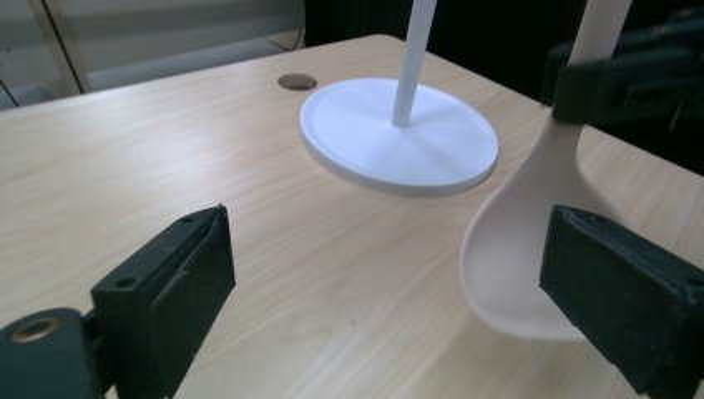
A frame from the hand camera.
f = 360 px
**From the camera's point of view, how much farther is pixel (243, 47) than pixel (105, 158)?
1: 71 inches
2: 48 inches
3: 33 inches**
1: 71 inches

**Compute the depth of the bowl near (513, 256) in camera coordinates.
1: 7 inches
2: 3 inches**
1: 7 inches

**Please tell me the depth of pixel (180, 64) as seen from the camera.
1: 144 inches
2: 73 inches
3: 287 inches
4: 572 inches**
2: 73 inches

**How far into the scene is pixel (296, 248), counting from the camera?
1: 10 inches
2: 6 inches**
1: 10 inches

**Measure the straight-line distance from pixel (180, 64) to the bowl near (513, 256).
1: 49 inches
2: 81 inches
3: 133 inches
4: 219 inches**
2: 81 inches

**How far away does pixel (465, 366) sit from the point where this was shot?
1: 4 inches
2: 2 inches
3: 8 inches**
3: 8 inches

